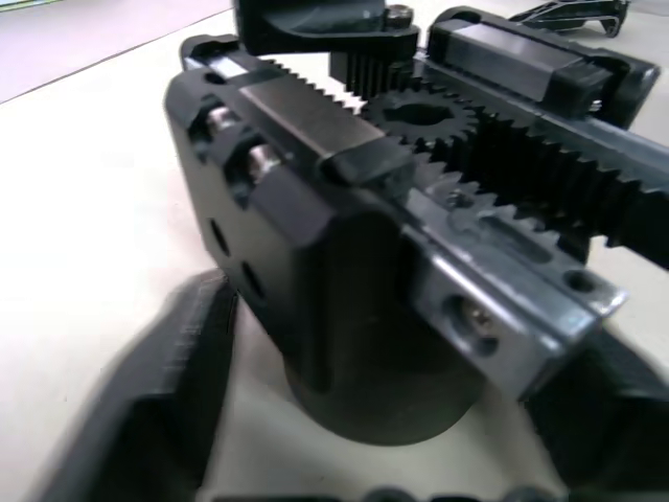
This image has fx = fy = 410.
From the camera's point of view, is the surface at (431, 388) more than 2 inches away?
yes
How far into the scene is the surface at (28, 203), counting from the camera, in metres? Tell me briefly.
Seen from the camera, the surface at (28, 203) lies at a depth of 0.132 metres.
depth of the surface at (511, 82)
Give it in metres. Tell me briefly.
The surface at (511, 82) sits 0.070 metres from the camera.
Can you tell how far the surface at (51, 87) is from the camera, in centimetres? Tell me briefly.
The surface at (51, 87) sits 19.7 centimetres from the camera.
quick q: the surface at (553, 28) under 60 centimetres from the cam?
yes
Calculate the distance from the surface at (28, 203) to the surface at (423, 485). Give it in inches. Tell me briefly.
The estimated distance from the surface at (423, 485) to the surface at (28, 203) is 5.6 inches.
